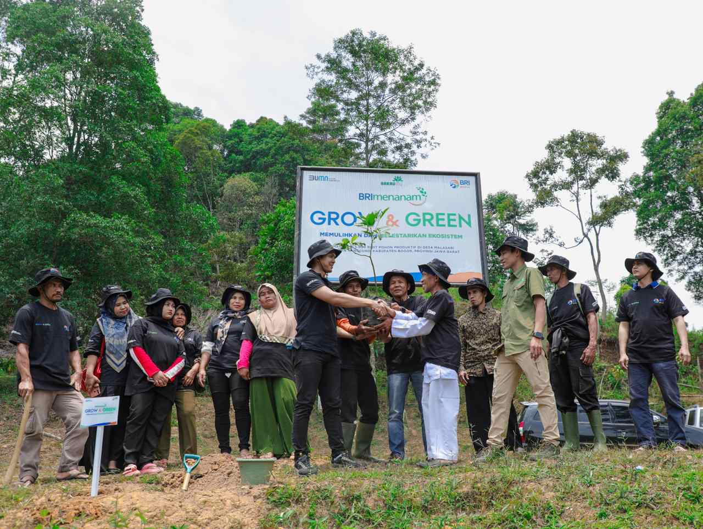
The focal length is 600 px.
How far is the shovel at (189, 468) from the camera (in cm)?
444.5
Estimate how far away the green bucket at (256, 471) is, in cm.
406.6
